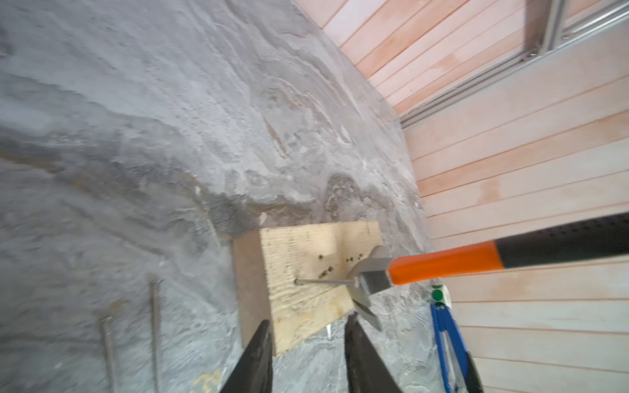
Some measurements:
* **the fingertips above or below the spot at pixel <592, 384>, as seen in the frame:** above
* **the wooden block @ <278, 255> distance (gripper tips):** 6.8 centimeters
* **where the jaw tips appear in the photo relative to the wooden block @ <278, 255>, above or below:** below
